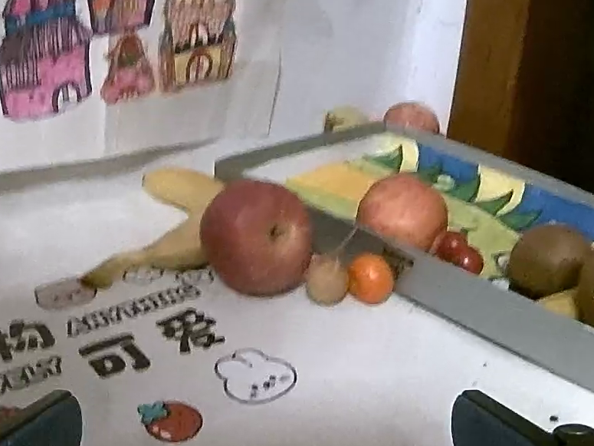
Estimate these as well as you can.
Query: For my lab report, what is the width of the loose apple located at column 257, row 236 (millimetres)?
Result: Approx. 66 millimetres
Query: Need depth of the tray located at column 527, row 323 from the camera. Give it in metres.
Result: Approx. 0.300 metres
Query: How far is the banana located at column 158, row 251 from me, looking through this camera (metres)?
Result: Approx. 0.366 metres
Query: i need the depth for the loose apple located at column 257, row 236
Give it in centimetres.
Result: Approx. 32.7 centimetres
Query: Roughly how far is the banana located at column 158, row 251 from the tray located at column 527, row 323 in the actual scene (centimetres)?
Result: Approx. 23.1 centimetres
